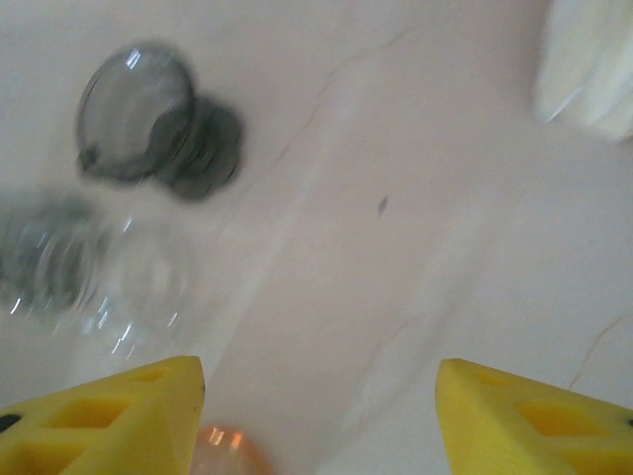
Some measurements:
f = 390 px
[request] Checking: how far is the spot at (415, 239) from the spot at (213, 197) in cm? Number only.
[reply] 17.6
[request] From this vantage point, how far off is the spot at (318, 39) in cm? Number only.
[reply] 32.4
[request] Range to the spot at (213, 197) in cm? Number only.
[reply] 33.9
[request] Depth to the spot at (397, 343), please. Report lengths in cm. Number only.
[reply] 27.4
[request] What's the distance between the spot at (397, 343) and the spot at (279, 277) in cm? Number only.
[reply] 10.3
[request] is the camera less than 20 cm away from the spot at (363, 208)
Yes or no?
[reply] no
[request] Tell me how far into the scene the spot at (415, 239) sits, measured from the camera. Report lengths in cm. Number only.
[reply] 27.8
